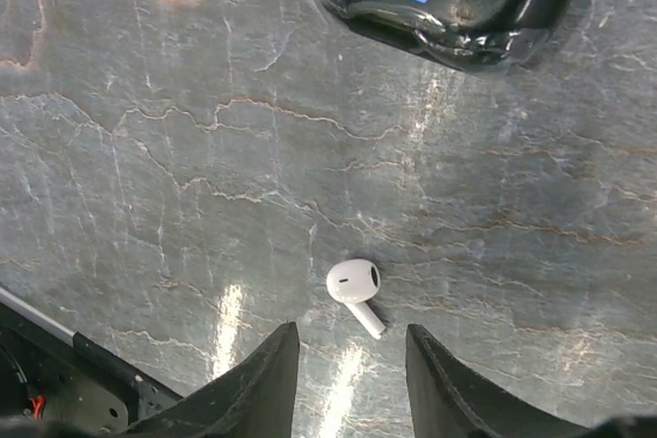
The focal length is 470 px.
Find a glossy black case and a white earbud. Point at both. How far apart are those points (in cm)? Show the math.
Glossy black case: pixel (468, 25), depth ≈ 10.6 cm
White earbud: pixel (351, 279), depth ≈ 15.9 cm
Difference in the image plane ≈ 6.5 cm
Depth difference = 15.9 − 10.6 = 5.3 cm
Straight-line distance = √(difference in the image plane² + depth difference²) = √(6.5² + 5.3²) = 8.4 cm
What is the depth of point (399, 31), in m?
0.114
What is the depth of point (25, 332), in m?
0.268
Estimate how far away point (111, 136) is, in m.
0.195
